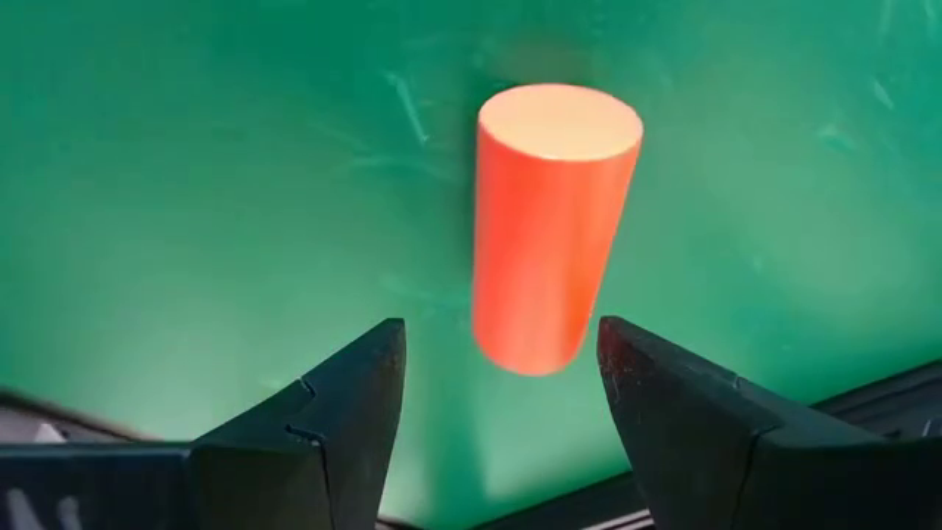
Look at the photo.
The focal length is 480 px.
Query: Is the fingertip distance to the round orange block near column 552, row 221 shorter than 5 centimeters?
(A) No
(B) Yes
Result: B
